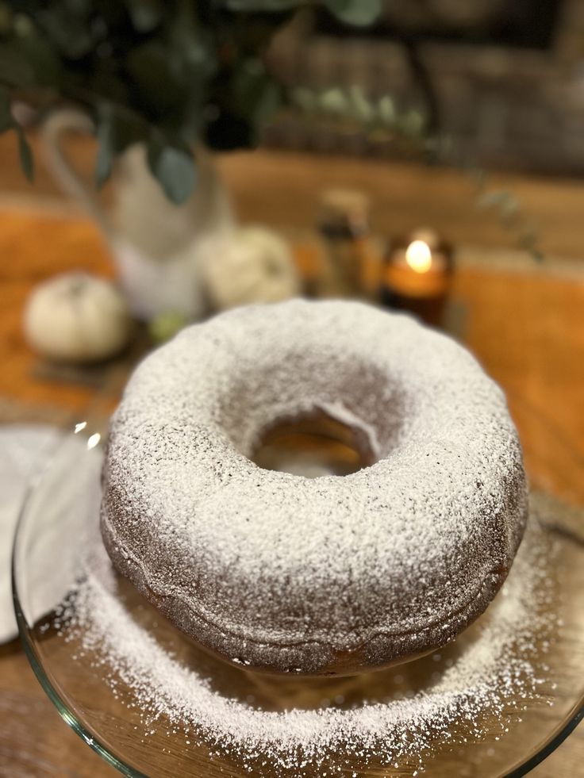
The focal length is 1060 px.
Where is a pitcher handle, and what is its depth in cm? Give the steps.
Pixel: (67, 167)
Edge pixels: (53, 112), (107, 237)
Size in the image = √((107 − 53)² + (237 − 112)²) = 136 px
Real size ≈ 11.2 cm
Depth = focal length × real size ÷ size in the image = 1060 × 11.2 ÷ 136 = 87.3 cm
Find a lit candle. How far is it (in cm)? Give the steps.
Pixel: (418, 274)
Edge pixels: (416, 313), (420, 229)
Size in the image = √((420 − 416)² + (313 − 229)²) = 84 px
Real size ≈ 7.6 cm
Depth = focal length × real size ÷ size in the image = 1060 × 7.6 ÷ 84 = 95.9 cm
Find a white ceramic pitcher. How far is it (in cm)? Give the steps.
Pixel: (147, 222)
Edge pixels: (56, 111), (205, 306)
Size in the image = √((205 − 56)² + (306 − 111)²) = 245 px
Real size ≈ 21.4 cm
Depth = focal length × real size ÷ size in the image = 1060 × 21.4 ÷ 245 = 92.6 cm
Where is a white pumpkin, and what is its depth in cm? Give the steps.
Pixel: (77, 319)
Edge pixels: (24, 315), (132, 323)
Size in the image = √((132 − 24)² + (323 − 315)²) = 108 px
Real size ≈ 9.3 cm
Depth = focal length × real size ÷ size in the image = 1060 × 9.3 ÷ 108 = 91.3 cm
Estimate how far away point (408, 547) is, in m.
0.61
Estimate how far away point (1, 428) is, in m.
0.85
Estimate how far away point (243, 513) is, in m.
0.61
